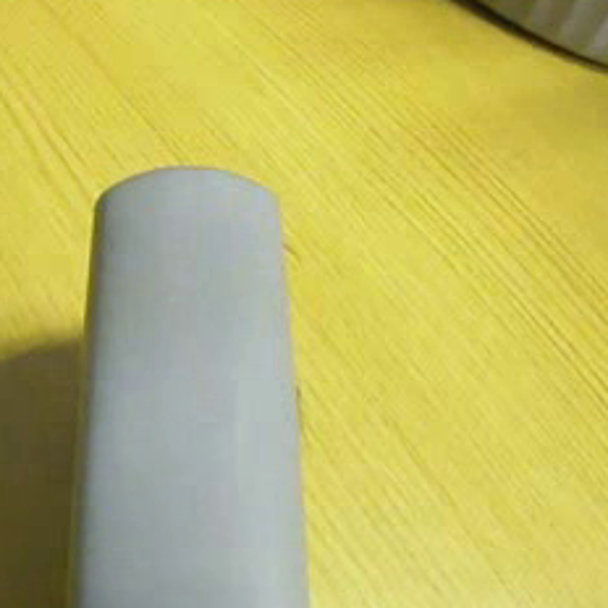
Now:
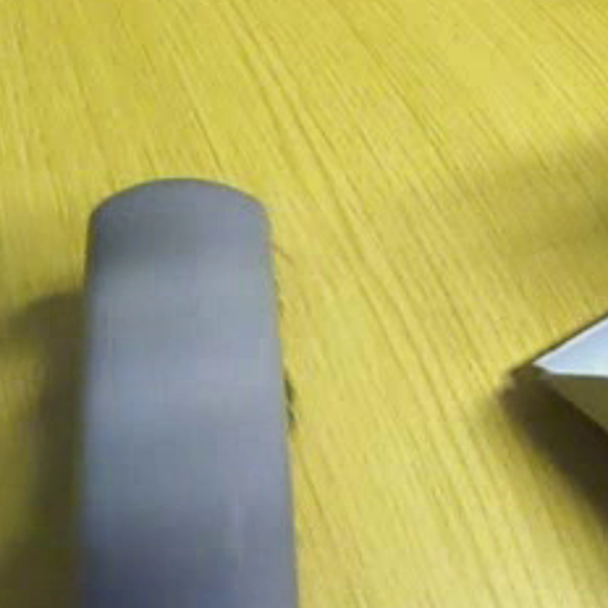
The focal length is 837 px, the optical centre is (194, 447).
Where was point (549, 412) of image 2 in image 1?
moved
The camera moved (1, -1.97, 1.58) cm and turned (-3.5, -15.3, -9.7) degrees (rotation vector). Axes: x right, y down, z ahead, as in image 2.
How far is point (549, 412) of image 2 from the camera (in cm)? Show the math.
Match in image 1: it moved, so can't triangulate
Depth ≈ 18.7 cm
